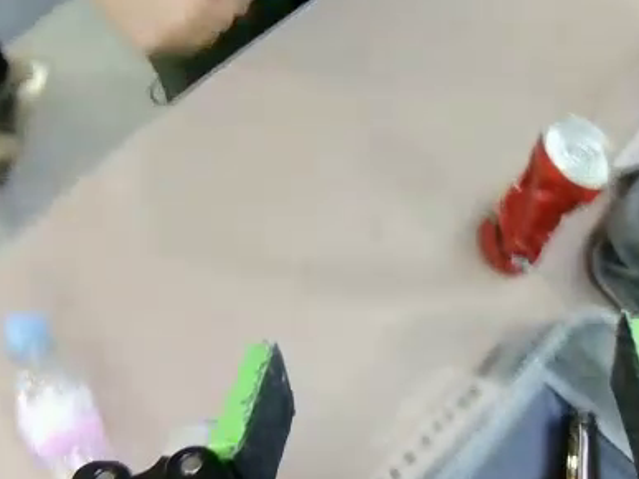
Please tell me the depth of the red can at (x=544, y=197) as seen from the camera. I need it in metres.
Depth: 0.343 metres.

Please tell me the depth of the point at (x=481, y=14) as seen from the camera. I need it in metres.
Depth: 0.512 metres.

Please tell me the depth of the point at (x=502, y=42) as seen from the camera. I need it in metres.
Depth: 0.502 metres.

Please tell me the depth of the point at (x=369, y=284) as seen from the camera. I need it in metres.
Depth: 0.426 metres.

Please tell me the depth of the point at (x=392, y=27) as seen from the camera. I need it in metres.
Depth: 0.502 metres.

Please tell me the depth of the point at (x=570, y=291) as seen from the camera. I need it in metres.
Depth: 0.425 metres.

